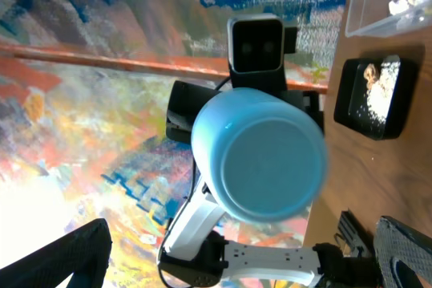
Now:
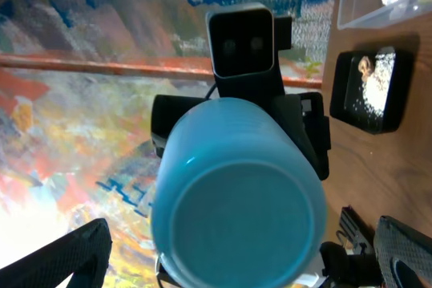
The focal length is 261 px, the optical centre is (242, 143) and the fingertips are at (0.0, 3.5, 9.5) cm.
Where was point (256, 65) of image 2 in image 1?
[266, 65]
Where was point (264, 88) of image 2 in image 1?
[272, 84]
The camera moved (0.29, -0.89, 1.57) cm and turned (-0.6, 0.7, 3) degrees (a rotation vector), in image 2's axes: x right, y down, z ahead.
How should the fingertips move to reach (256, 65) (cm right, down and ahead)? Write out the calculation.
Same point in image 1: (266, 65)
Lens distortion: small
Without the rotation = (266, 65) rotated by (0.6, -0.7, -3) degrees = (259, 61)
Parallax in y = 61 − 65 = -4 px, too small to triangulate
Depth ≈ 18.6 cm
Right of the camera = (x − centre x) × depth / focal length = (256 − 242) × 18.6 / 261 = 1.0 cm
Down from the camera = (y − centre y) × depth / focal length = (65 − 143) × 18.6 / 261 = -5.6 cm
From the fingertips = (right, down, depth) − fingertips = (1.0, -5.6, 18.6) − (0.0, 3.5, 9.5) = (1.0, -9.1, 9.1) cm
Between the fingers? no
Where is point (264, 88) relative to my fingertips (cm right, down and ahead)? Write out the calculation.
Same point in image 1: (272, 84)
Lens distortion: small
Without the rotation = (272, 84) rotated by (0.6, -0.7, -3) degrees = (266, 80)
Parallax in y = 80 − 88 = -8 px, too small to triangulate
Depth ≈ 19.3 cm
Right of the camera = (x − centre x) × depth / focal length = (264 − 242) × 19.3 / 261 = 1.6 cm
Down from the camera = (y − centre y) × depth / focal length = (88 − 143) × 19.3 / 261 = -4.1 cm
From the fingertips = (right, down, depth) − fingertips = (1.6, -4.1, 19.3) − (0.0, 3.5, 9.5) = (1.6, -7.6, 9.8) cm
Between the fingers? no
